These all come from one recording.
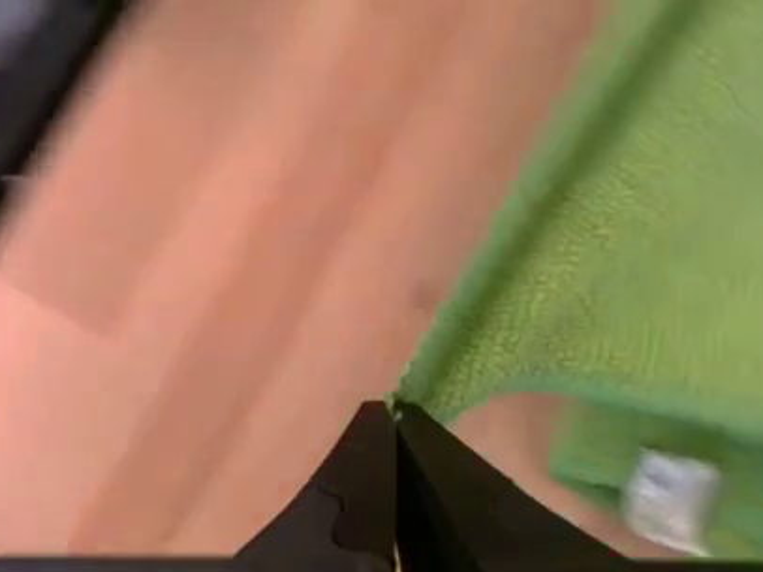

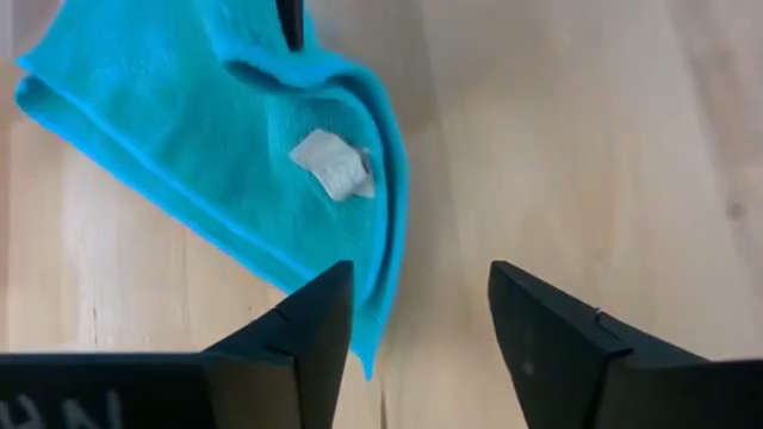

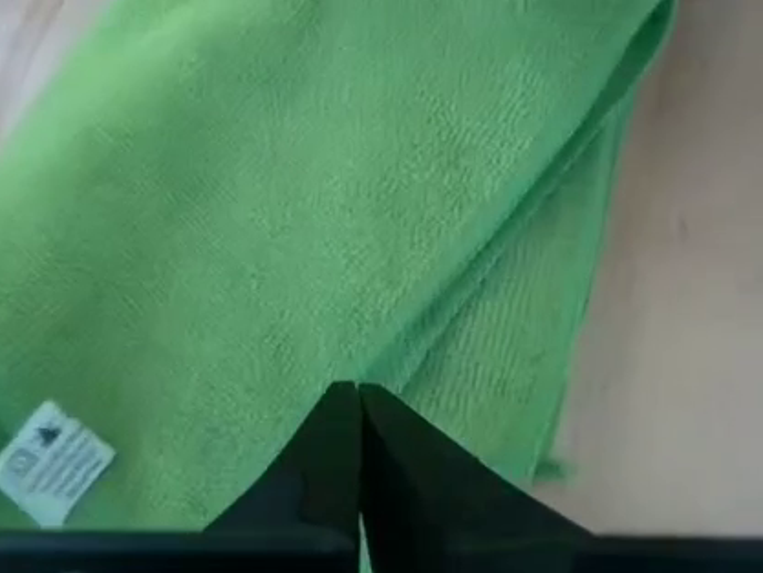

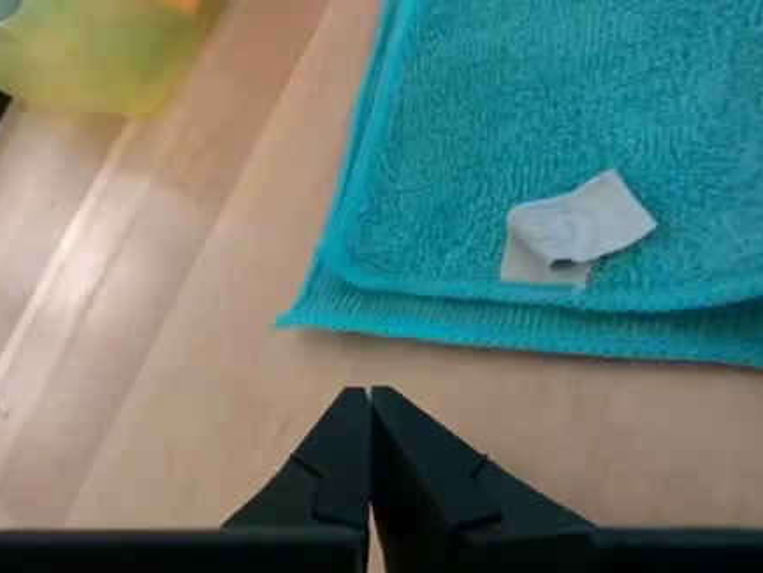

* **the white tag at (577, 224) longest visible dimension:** 33 millimeters.
